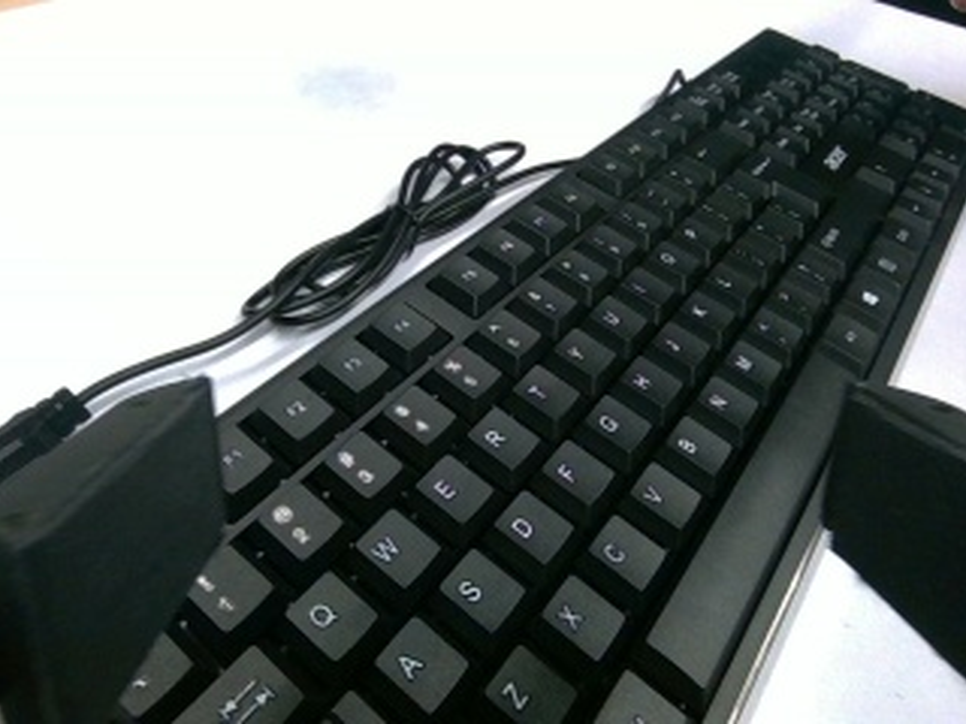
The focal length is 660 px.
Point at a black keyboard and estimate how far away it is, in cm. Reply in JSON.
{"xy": [523, 466], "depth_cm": 15.7}
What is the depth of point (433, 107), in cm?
30.1
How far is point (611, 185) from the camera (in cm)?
23.9
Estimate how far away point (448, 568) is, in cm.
14.1
